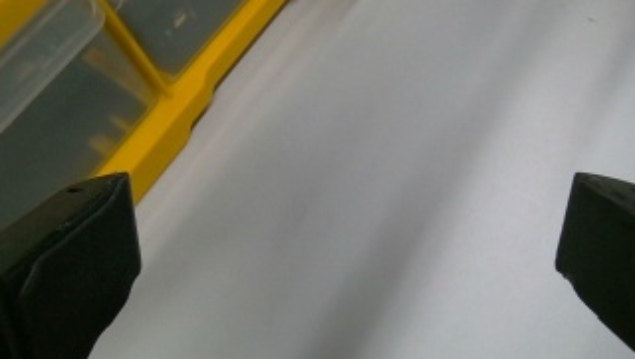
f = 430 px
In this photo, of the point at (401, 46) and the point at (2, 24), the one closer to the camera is the point at (2, 24).
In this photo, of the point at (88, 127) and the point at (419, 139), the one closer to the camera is the point at (88, 127).
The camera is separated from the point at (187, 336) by 20.4 cm.
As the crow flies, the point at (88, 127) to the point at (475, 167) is 19.0 cm.
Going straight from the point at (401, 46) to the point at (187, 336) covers 19.7 cm.
